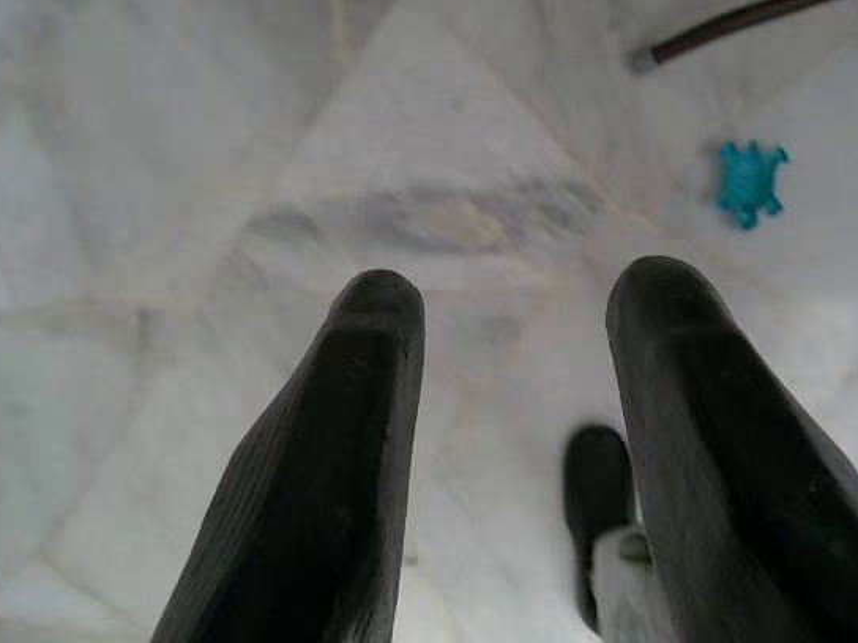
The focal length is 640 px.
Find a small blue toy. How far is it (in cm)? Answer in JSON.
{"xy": [749, 170], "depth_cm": 64.5}
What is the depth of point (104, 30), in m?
0.816
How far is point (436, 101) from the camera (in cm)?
69.8
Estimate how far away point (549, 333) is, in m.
0.659
